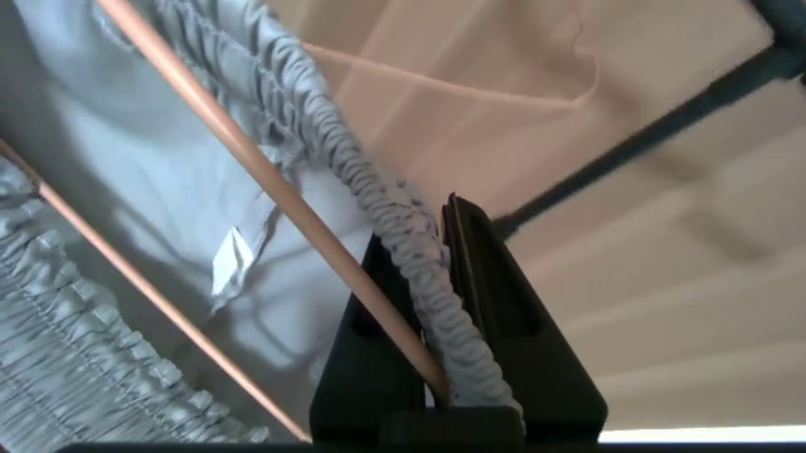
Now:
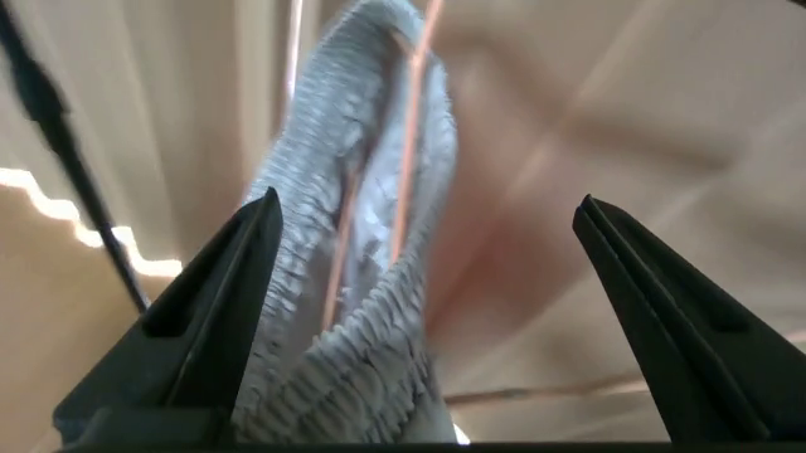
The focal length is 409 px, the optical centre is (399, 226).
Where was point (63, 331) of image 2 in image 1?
out of view
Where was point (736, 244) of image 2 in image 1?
[527, 47]
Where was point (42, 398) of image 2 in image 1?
out of view
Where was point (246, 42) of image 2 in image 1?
out of view
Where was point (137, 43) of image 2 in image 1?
out of view
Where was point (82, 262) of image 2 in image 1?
out of view
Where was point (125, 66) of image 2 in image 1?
out of view
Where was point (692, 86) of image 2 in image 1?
out of view
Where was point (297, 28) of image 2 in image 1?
out of view
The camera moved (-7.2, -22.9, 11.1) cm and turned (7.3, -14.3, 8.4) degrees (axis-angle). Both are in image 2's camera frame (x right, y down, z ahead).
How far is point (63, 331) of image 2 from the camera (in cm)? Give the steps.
In image 1: out of view, so can't triangulate
Depth by eye ≈ 95.7 cm
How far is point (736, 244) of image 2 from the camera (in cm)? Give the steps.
In image 1: (527, 47)
Lens distortion: small
With the camera's turn undone = (527, 47) rotated by (-7.3, 14.3, -8.4) degrees = (614, 66)
Shift in y = 66 - 244 = -178 px
Pixels from centre = 66 - 226 = -160 px
Depth = (focal length * move down - pixels from centre * move ahead) / shift = (409 * (-22.9) - (-160) * 11.1) / (-178) = (-9366.1 - (-1776)) / (-178) = -7590.1 / (-178) = 42.6 cm
